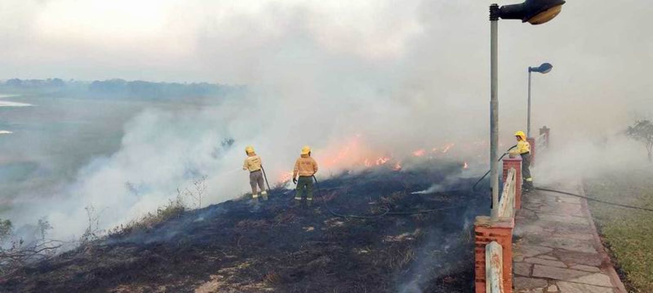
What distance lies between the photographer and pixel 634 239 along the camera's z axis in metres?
8.04

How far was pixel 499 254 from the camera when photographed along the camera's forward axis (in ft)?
15.5

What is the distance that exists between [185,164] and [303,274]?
17.5 meters

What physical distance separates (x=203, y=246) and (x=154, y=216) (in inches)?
158

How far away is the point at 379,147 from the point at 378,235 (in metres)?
11.6

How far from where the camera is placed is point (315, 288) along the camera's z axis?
6824 millimetres

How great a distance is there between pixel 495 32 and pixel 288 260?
5.78 m

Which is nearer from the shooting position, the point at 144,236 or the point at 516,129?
the point at 144,236

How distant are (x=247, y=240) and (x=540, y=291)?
20.0 ft

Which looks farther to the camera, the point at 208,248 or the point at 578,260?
the point at 208,248

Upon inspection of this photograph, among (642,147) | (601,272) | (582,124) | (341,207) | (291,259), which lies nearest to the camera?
(601,272)

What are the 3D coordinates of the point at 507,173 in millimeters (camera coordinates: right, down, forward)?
(4052, 603, 9438)

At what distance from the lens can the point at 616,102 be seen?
22.9 metres

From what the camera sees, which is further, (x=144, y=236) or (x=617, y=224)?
(x=144, y=236)

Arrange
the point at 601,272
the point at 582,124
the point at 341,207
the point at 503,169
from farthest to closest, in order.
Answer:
the point at 582,124
the point at 341,207
the point at 503,169
the point at 601,272

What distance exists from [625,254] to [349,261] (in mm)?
4787

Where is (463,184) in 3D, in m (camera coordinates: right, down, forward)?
(4.45, 1.25, 13.73)

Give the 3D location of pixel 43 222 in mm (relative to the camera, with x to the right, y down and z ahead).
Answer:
(-11463, 3066, 17094)

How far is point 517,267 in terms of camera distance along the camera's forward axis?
685cm

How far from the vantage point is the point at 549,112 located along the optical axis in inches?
940

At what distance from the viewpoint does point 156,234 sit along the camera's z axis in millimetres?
10820

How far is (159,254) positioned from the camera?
9102 mm

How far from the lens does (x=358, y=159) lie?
63.3 ft
